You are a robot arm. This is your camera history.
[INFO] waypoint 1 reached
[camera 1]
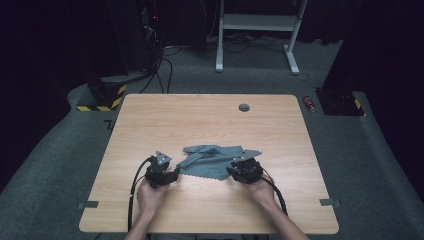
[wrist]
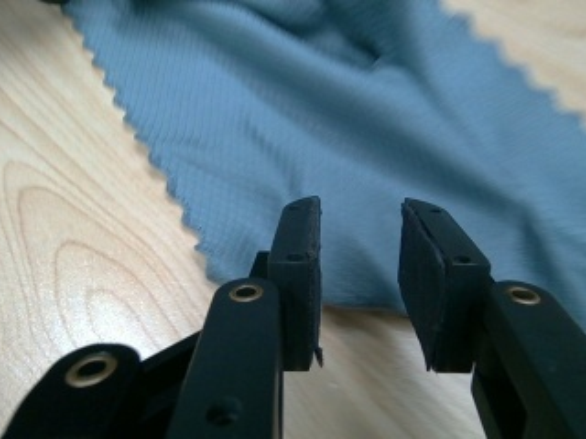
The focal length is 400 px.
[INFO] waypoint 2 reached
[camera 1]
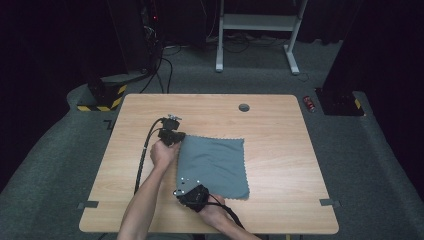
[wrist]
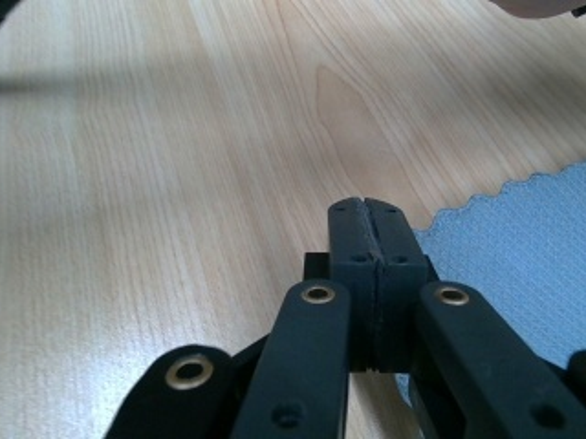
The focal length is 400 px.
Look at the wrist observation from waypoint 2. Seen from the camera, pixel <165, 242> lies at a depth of 5.3 inches.
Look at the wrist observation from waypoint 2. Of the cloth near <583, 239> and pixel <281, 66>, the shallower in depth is the cloth near <583, 239>.
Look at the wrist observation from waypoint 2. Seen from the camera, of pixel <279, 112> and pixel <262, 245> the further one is pixel <279, 112>.
